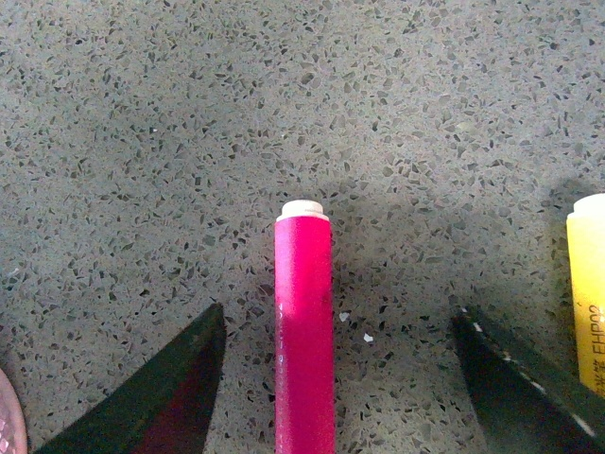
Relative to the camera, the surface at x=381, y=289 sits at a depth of 4 inches.
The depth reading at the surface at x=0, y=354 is 5 inches.
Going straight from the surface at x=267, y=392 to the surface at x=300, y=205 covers 2 inches.
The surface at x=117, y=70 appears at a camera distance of 5 inches.
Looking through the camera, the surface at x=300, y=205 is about 4 inches away.
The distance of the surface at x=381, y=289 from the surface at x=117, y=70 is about 5 inches.
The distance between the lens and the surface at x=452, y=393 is 4 inches.
